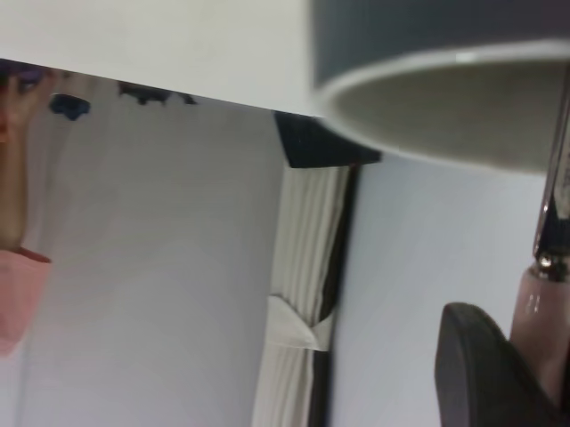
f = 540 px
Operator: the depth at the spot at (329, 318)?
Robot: 121.8 cm or so.
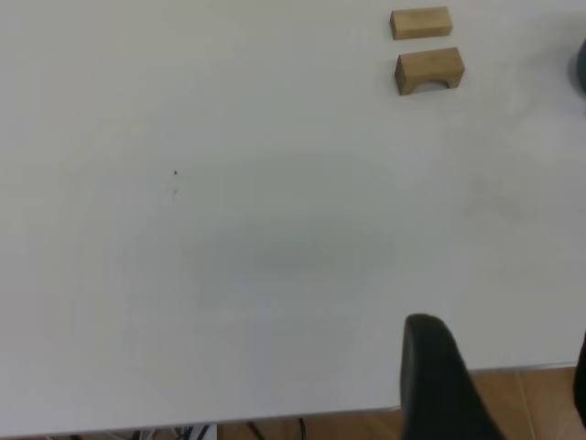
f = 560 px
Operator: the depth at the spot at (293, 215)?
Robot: 53.1 cm or so.
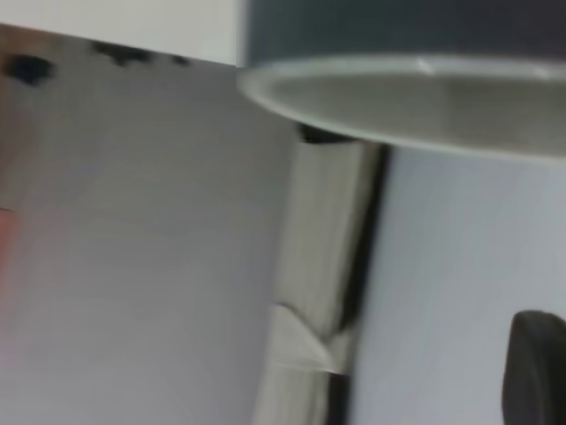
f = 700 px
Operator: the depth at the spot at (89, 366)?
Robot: 136.4 cm or so.
